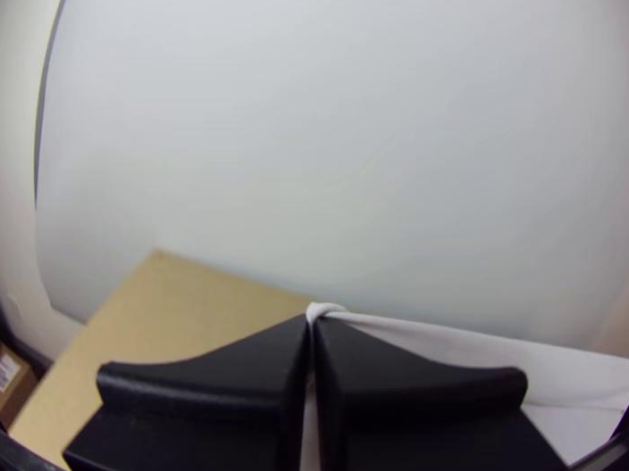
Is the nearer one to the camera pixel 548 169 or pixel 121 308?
pixel 121 308

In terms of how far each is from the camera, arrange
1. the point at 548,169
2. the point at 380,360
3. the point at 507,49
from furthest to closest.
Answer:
the point at 548,169 → the point at 507,49 → the point at 380,360

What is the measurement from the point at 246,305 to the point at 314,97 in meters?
0.39

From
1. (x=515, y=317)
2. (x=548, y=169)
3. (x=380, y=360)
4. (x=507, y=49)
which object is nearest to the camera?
(x=380, y=360)

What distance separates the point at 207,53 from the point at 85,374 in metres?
0.53

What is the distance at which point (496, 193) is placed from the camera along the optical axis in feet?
1.79

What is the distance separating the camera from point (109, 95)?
46.1 cm

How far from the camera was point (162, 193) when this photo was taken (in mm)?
552

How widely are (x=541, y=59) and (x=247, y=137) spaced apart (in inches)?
23.56

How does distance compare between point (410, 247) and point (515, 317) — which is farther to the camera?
point (515, 317)

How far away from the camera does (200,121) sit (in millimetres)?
495

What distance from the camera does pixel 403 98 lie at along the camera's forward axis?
47.4 cm

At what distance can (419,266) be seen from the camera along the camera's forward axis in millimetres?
618

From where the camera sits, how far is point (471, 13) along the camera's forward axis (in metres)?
0.39

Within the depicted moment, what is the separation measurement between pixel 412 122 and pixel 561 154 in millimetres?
373

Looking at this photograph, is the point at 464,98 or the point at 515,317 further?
the point at 515,317

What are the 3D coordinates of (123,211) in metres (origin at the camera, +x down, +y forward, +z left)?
(-0.052, 0.568, 0.406)

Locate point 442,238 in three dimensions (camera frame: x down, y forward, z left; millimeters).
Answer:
(6, 591, -260)

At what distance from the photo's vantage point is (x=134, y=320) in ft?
1.36

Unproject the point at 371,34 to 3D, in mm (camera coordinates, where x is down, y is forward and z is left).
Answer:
(-330, 421, -93)

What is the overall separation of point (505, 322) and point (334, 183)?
59.2 centimetres

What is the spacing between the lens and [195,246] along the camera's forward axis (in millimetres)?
601

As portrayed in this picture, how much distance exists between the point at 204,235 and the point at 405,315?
1.547 feet
